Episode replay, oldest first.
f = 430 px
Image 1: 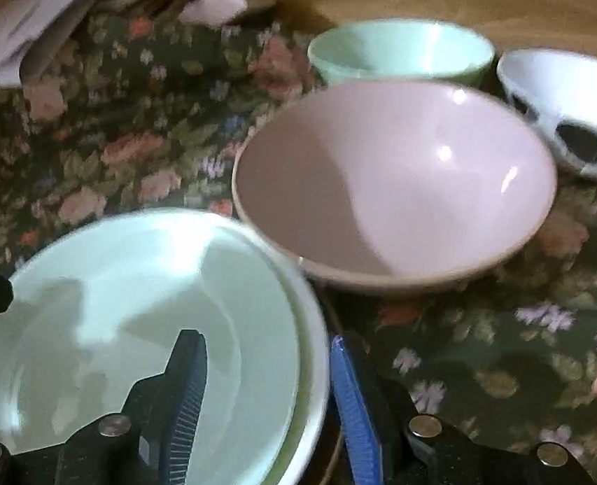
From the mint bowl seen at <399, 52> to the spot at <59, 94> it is 321 millimeters.
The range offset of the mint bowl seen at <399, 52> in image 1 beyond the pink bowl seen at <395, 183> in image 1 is 104 millimeters.
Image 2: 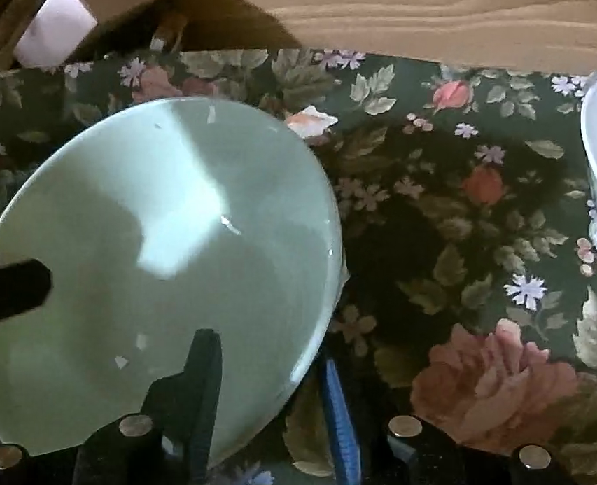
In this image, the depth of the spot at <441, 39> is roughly 207 millimeters.
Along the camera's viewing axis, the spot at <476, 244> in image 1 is 207 millimeters out.
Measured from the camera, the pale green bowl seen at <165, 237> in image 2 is 172 millimeters away.
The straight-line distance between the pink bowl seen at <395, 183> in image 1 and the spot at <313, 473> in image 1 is 170 millimeters.
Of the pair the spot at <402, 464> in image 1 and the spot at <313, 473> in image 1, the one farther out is the spot at <313, 473> in image 1.
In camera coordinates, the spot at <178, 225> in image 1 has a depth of 226 millimeters.
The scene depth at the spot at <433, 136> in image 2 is 200 millimeters.
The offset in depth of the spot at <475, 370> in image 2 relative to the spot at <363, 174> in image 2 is -59 millimeters.
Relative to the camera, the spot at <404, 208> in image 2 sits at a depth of 176 millimeters.
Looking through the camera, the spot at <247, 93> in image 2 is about 211 millimeters away.
